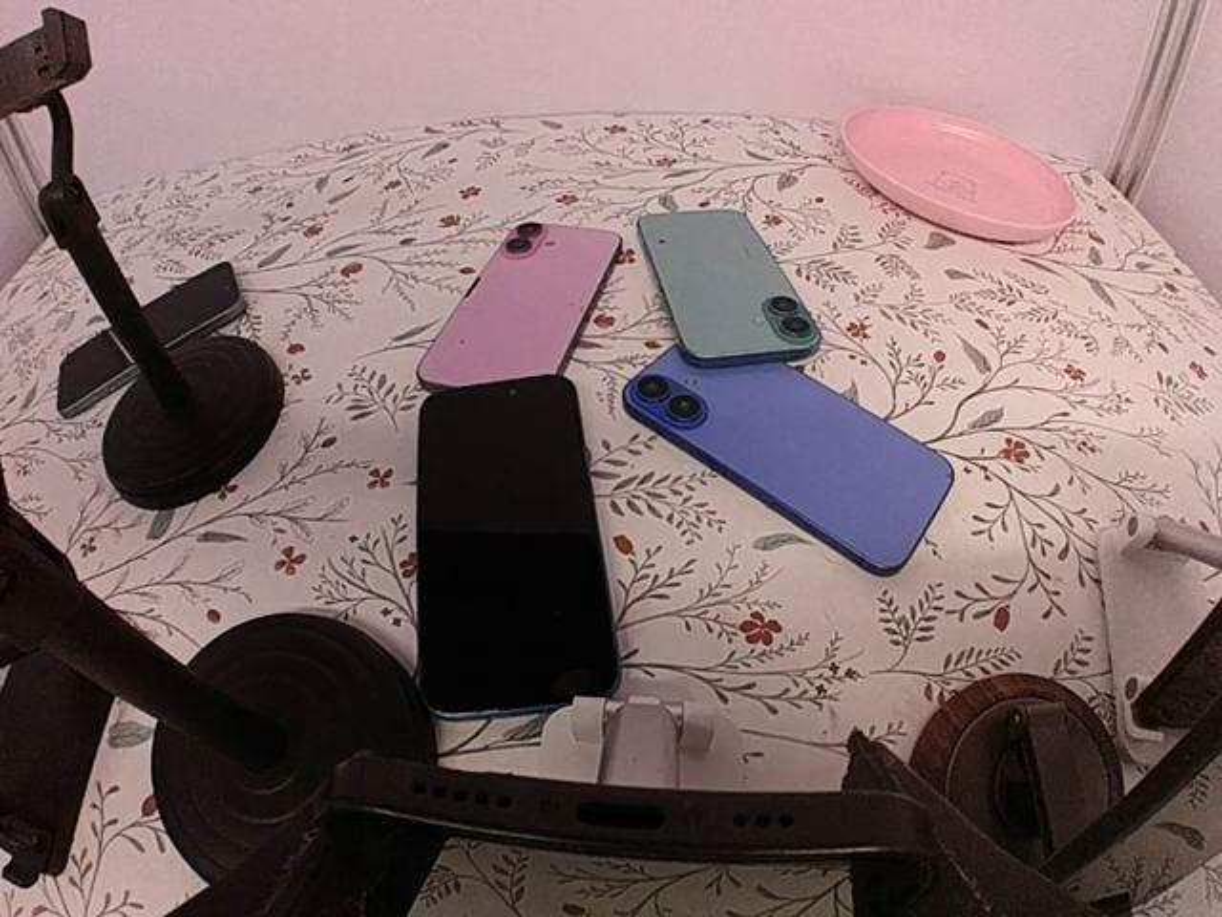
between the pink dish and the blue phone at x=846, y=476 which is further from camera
The pink dish.
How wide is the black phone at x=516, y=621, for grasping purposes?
0.070 meters.
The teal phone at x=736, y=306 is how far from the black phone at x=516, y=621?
0.191 meters.
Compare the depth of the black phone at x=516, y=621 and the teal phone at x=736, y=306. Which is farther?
The teal phone.
